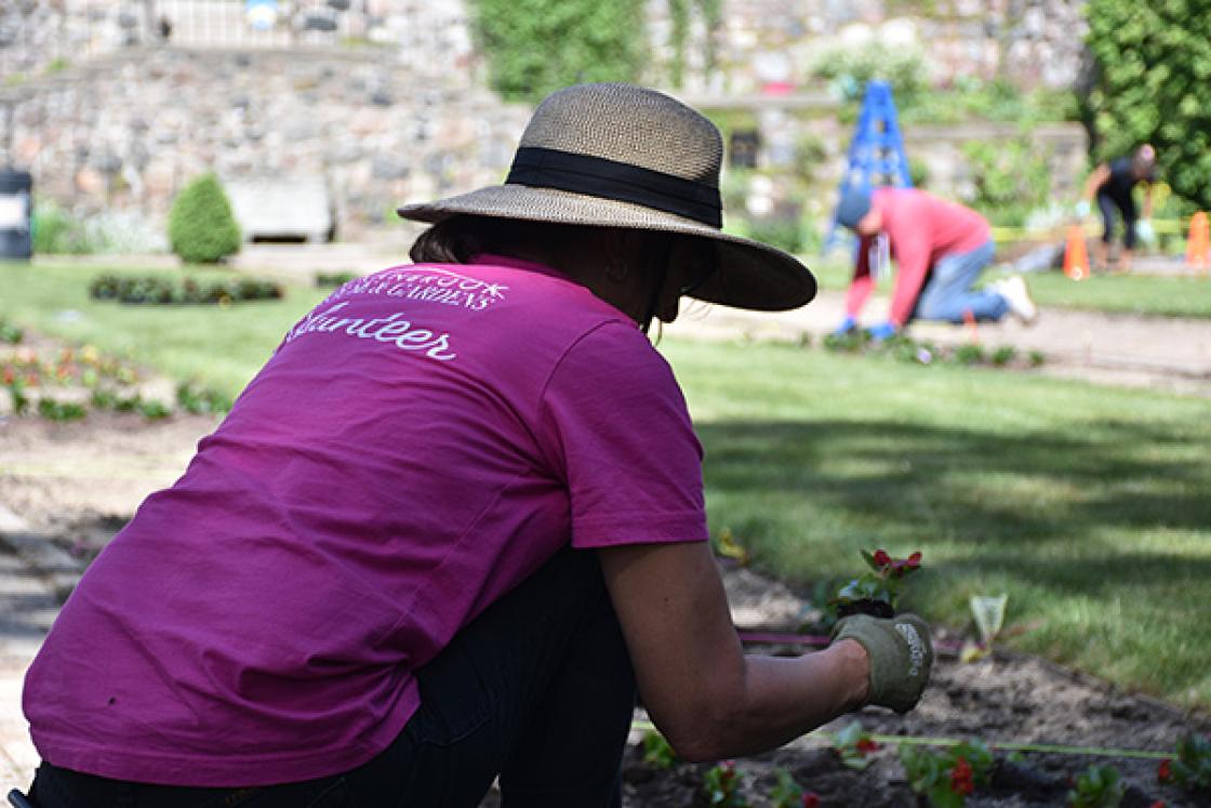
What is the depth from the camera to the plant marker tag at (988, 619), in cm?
383.4
